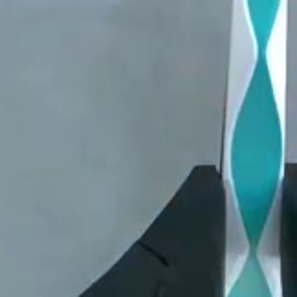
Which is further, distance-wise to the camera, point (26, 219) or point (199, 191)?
point (26, 219)

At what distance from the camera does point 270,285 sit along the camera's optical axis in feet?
0.325

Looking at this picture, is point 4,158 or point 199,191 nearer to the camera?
point 199,191

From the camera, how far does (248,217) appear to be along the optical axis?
3.86 inches

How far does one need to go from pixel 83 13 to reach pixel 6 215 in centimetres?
4.7

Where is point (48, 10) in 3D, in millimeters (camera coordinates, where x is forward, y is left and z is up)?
(122, 20, 28)

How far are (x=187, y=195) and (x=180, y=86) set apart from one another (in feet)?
0.119

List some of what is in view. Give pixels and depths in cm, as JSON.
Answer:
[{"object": "napkin", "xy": [63, 44], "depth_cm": 12.4}, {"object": "thin teal-and-white utensil", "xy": [261, 44], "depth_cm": 9.7}]

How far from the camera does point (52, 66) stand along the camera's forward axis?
0.125 meters

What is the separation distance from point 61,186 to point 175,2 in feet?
0.150

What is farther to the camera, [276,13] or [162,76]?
[162,76]

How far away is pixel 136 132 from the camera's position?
0.127 m

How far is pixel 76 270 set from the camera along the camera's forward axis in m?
0.137

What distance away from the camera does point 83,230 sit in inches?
5.27

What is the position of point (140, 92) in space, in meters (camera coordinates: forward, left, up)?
(0.125, 0.001, 0.012)

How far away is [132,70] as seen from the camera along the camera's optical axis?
124 millimetres

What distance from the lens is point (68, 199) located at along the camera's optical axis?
0.132 meters
